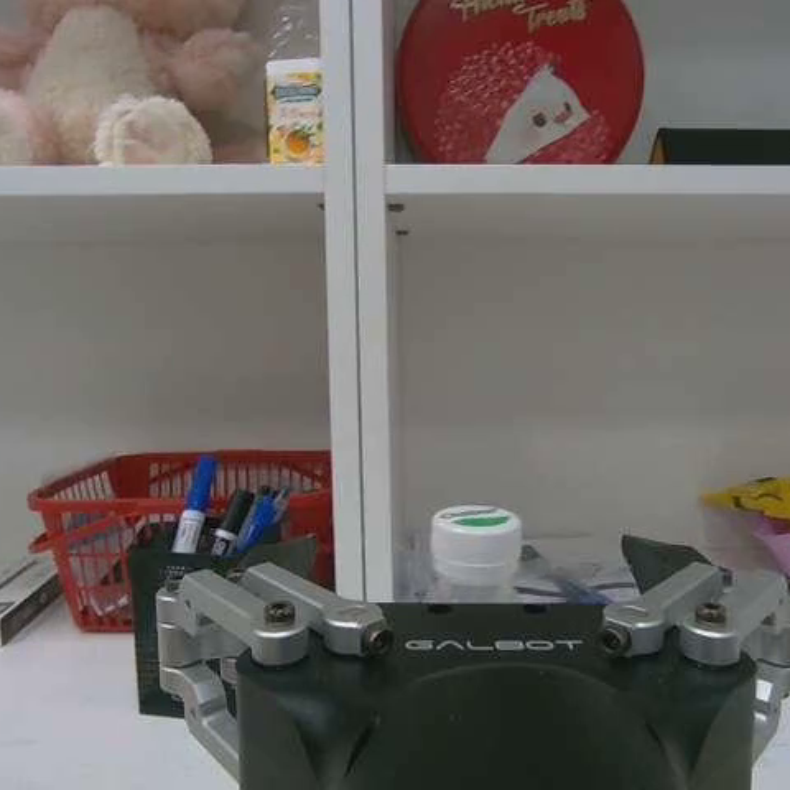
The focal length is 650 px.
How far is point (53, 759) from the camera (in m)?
0.37
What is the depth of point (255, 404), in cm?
65.4
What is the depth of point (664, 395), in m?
0.67
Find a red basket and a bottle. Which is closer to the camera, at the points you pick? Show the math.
Red basket: at (145, 506), depth ≈ 47.3 cm
Bottle: at (474, 539), depth ≈ 22.0 cm
Compare the depths: 22.0 < 47.3
Closer to the camera: bottle
